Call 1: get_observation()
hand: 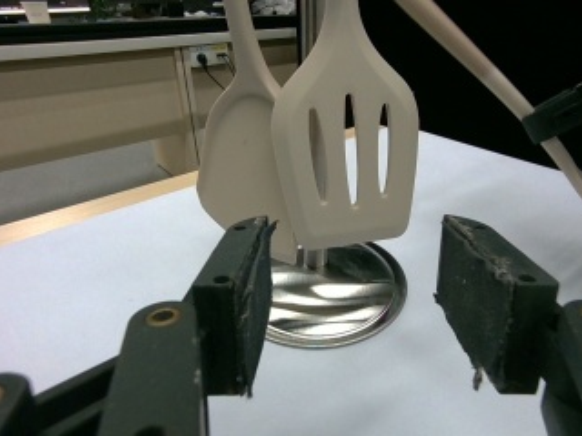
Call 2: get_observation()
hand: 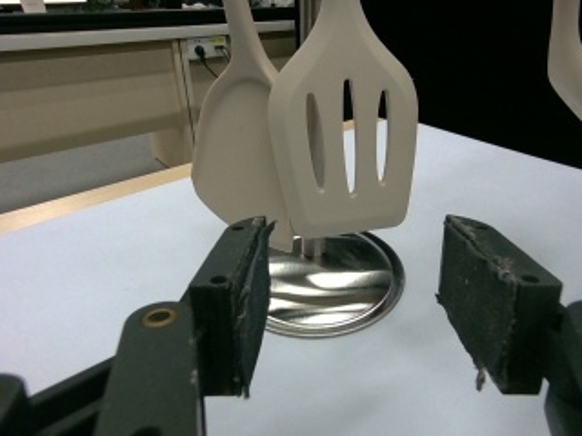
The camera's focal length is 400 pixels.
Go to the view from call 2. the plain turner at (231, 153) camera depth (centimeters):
22.3
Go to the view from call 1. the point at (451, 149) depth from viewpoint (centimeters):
57.5
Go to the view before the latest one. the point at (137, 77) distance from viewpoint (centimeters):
136.7
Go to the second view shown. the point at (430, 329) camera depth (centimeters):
26.2
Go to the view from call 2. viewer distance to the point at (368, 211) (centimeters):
20.2
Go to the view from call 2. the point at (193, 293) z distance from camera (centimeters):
7.4
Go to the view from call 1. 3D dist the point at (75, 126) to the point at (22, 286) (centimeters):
115.6
